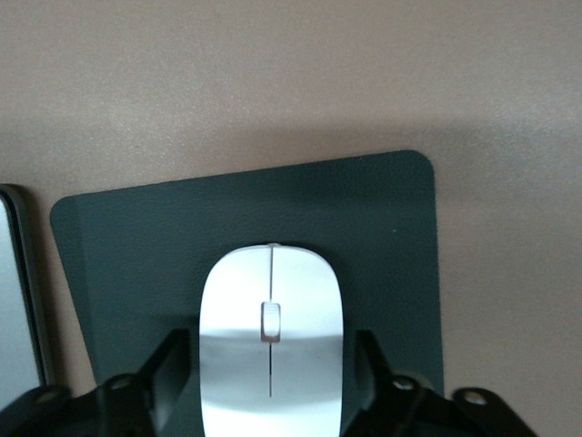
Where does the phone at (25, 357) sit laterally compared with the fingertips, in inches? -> 4.1 inches to the left
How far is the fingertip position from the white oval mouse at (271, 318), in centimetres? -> around 3.8 centimetres
